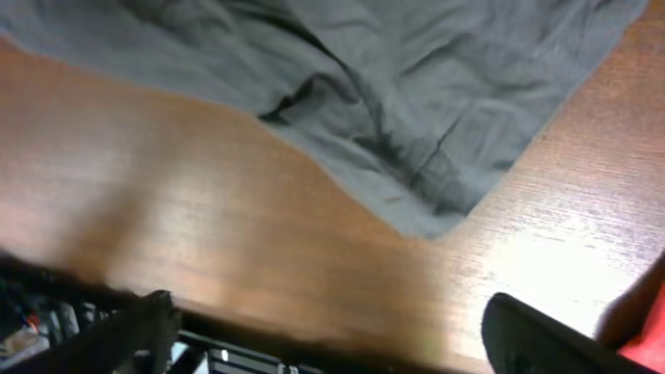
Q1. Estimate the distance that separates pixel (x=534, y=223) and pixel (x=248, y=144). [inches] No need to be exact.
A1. 9 in.

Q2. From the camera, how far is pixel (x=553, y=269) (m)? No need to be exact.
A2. 0.26 m.

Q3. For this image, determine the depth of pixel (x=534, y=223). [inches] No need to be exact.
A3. 10 in.

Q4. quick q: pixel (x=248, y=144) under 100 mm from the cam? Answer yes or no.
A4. No.

